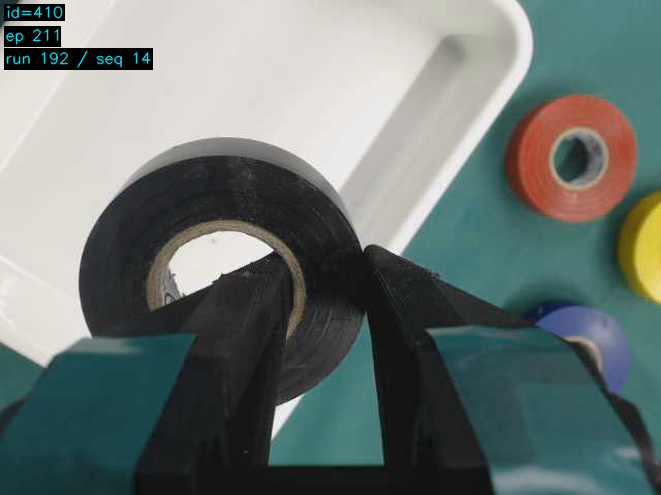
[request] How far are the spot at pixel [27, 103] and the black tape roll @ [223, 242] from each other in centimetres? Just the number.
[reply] 12.7
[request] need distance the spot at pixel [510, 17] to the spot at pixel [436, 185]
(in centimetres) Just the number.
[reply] 9.6
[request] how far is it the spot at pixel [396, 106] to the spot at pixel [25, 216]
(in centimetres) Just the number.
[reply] 21.6
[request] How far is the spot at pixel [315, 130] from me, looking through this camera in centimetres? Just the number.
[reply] 37.5
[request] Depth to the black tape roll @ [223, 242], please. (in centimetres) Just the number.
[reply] 37.6
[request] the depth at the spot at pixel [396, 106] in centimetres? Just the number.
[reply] 38.1
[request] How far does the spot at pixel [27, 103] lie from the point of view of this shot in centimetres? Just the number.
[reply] 34.4
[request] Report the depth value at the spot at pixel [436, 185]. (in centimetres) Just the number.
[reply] 35.0
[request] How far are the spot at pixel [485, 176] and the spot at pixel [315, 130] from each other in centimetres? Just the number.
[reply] 10.8
